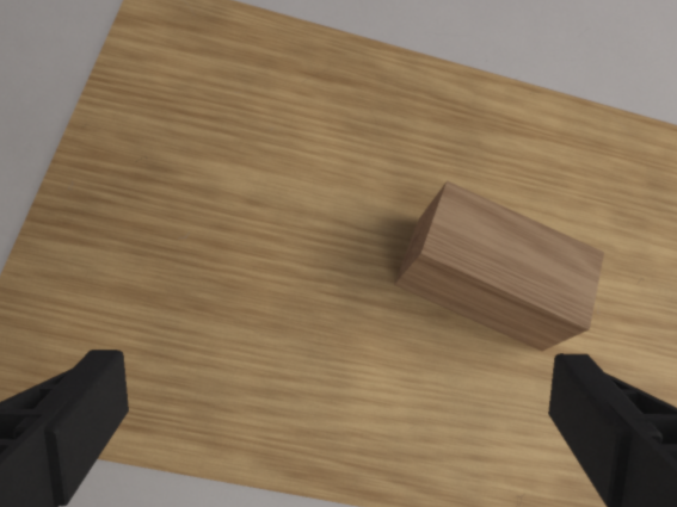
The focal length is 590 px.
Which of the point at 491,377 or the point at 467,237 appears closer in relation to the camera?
the point at 467,237

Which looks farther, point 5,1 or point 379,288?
point 5,1

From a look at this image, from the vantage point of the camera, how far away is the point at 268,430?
0.28 m

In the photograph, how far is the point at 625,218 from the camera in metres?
0.38

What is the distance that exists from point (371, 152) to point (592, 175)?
150mm

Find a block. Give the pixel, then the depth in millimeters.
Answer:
[502, 269], 290 millimeters

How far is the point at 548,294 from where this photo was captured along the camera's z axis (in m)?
0.29

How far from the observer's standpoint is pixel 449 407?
1.002 ft

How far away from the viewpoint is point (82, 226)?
0.30m

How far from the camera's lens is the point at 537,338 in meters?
0.32

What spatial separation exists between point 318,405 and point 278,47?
22.3 cm

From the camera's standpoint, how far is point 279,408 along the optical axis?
11.34 inches

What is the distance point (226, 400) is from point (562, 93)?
0.30m

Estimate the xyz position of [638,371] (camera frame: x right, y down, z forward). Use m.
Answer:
(0.171, 0.067, 0.336)

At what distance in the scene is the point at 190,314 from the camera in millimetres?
297

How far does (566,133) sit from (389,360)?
0.21 metres

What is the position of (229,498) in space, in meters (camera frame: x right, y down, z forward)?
(-0.049, 0.111, 0.270)

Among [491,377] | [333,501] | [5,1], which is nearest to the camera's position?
[333,501]
